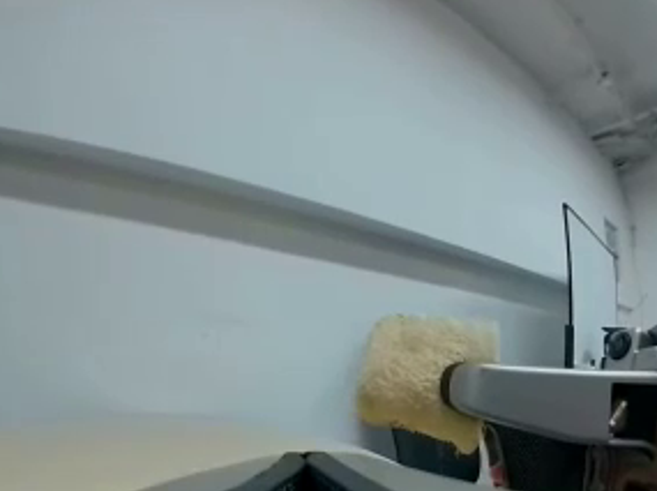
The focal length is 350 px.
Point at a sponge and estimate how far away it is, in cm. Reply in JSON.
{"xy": [425, 379], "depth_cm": 16.0}
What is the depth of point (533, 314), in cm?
176.9
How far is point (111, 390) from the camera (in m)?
0.856
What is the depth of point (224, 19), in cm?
98.4
